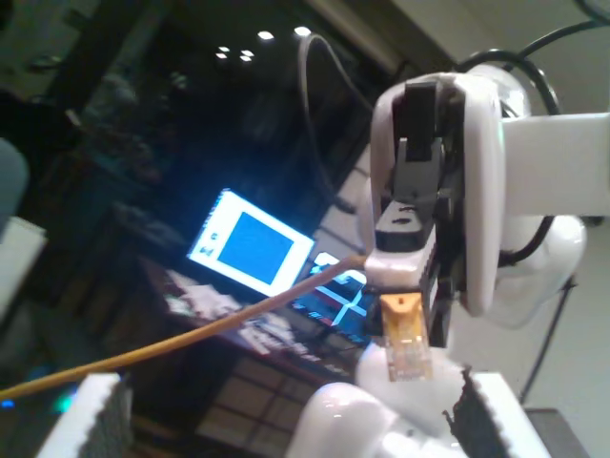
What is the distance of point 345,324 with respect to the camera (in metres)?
2.629

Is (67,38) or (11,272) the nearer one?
(11,272)

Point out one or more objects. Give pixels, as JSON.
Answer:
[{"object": "cable", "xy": [191, 338]}]

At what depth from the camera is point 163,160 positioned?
9.328 feet

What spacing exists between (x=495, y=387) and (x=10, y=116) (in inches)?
113.54

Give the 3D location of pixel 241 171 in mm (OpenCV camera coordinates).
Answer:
(-331, -318, 2980)

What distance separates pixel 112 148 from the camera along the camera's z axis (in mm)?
2757

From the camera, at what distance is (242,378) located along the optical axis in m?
2.446

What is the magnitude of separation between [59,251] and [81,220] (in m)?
0.168

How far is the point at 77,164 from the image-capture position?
2731mm

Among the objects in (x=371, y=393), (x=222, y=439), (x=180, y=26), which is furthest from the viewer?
(x=180, y=26)

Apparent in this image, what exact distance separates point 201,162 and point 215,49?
560 millimetres

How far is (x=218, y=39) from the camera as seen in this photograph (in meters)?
2.876

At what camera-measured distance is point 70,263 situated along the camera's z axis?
8.686 feet

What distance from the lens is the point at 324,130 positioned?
10.264ft

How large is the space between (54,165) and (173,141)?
55.1cm

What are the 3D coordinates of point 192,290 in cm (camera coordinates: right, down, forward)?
(-40.0, 20.0, 203.7)

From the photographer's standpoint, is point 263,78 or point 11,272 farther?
point 263,78
